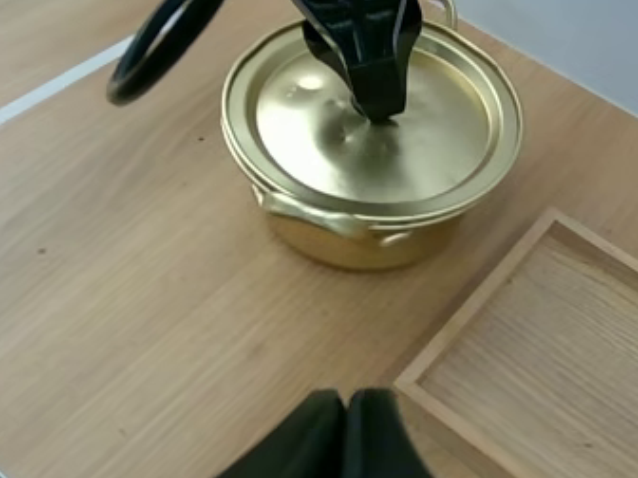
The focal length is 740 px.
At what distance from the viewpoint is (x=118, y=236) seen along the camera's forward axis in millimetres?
450

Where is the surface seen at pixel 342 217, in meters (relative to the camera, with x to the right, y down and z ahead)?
(0.013, -0.011, 0.370)

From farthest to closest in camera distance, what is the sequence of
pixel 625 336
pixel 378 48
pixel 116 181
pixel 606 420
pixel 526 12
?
pixel 526 12 > pixel 116 181 > pixel 625 336 > pixel 606 420 > pixel 378 48

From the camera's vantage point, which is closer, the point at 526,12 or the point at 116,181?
the point at 116,181

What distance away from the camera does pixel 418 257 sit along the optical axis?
1.421 ft

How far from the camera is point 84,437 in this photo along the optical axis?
376 millimetres

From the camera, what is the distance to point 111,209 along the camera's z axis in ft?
1.515

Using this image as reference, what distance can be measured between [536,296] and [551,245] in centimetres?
4.1

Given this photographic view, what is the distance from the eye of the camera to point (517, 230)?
0.462 meters

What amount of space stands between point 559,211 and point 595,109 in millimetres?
140

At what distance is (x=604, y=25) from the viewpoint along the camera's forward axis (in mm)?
507

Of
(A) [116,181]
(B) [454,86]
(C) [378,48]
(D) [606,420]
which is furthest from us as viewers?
(A) [116,181]

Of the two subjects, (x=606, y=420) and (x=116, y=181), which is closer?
(x=606, y=420)

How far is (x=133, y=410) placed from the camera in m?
0.385

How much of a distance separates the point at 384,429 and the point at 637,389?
0.331 m

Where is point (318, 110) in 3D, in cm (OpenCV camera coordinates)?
(0.0, -7.1, 41.4)

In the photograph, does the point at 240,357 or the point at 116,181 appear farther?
the point at 116,181

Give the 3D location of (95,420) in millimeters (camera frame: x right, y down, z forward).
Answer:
(-107, 88, 381)

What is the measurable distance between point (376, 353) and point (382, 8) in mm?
185

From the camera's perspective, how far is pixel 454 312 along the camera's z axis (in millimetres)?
423

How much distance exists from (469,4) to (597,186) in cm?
19.4

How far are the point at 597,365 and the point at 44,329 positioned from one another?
29.6 centimetres

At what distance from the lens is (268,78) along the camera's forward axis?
436mm
